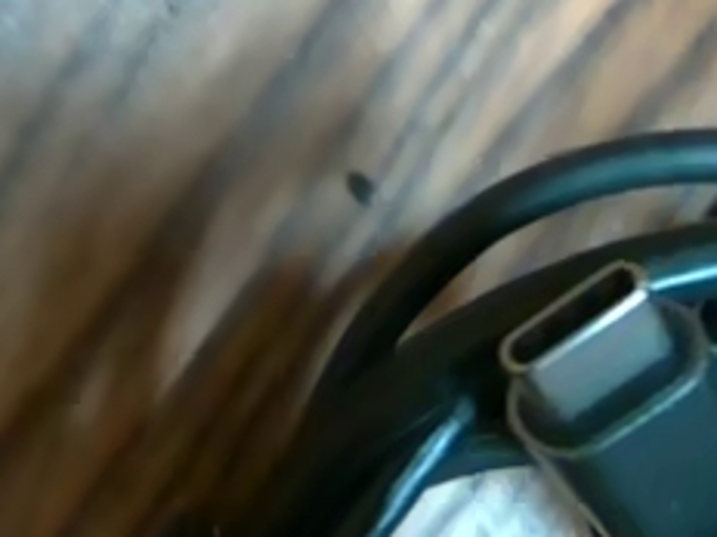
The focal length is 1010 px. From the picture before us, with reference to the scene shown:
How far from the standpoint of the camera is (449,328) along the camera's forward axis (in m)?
0.08

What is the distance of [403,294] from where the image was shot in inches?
3.55

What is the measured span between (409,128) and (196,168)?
2.1 centimetres

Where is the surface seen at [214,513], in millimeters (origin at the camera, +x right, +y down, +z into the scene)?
(-14, 24, 99)

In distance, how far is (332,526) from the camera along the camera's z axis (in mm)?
83

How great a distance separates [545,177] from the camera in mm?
85

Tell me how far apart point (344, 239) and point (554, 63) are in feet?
0.09

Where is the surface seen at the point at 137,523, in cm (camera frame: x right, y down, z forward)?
(-2.2, 2.5, 9.7)

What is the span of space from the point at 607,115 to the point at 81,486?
64 millimetres

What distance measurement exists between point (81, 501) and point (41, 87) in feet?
0.13

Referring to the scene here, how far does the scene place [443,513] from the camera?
4.14 inches

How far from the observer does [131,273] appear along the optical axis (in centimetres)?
9.4

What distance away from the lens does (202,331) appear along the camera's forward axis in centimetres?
9.6

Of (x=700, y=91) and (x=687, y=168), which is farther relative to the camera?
(x=700, y=91)

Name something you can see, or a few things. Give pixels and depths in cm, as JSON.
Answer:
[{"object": "silver-mouthed black plug", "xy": [619, 390], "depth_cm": 7.2}]

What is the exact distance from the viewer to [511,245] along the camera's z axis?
102 millimetres
